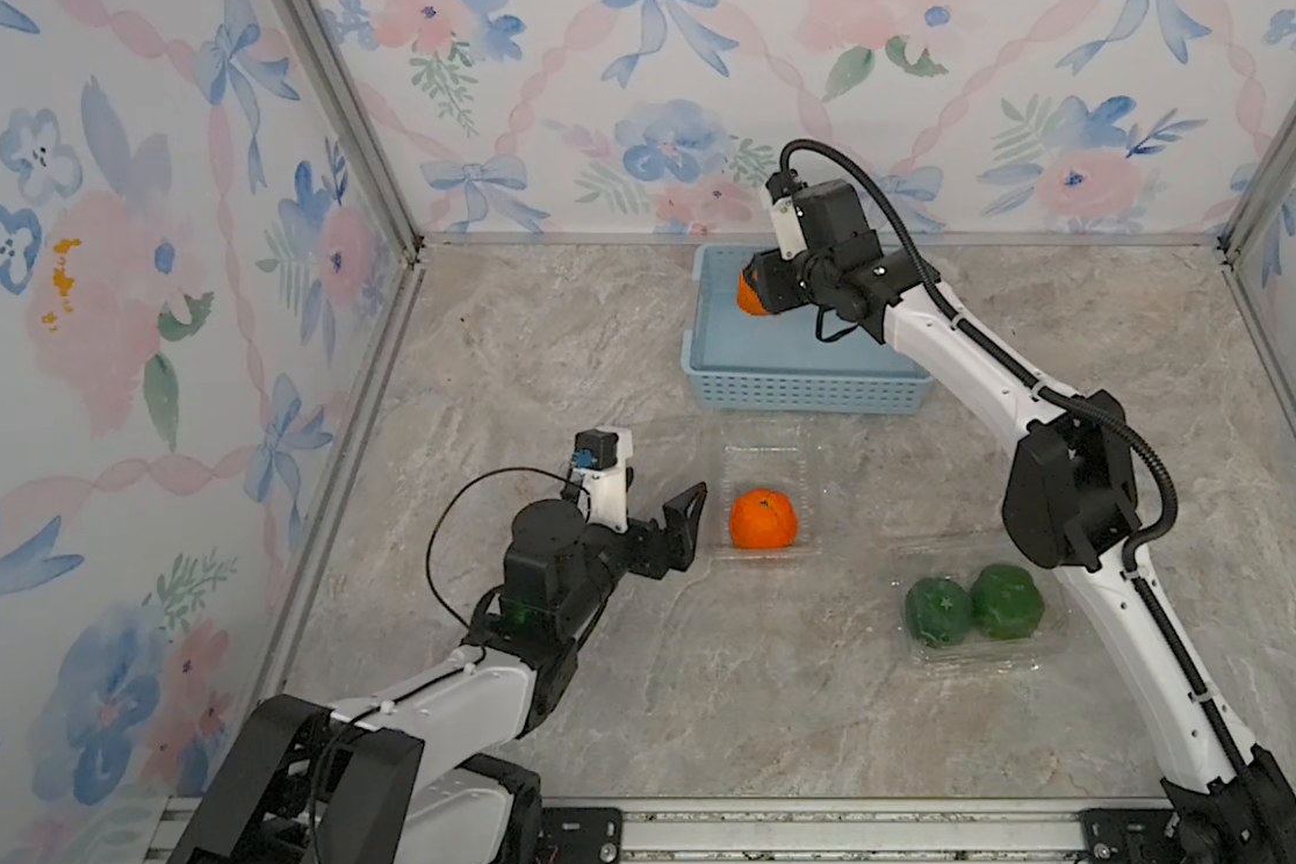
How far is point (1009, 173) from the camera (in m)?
1.186
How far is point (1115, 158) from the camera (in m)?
1.164
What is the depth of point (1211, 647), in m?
0.872
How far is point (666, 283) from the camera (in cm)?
118.6
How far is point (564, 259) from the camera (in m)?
1.211
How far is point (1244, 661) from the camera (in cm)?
87.0
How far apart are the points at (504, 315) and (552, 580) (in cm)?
55.1
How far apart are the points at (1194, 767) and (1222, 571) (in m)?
0.321
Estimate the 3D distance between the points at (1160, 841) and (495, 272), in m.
0.997
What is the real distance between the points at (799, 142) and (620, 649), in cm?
53.6
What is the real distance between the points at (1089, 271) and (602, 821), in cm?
90.1
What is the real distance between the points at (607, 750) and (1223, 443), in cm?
76.7
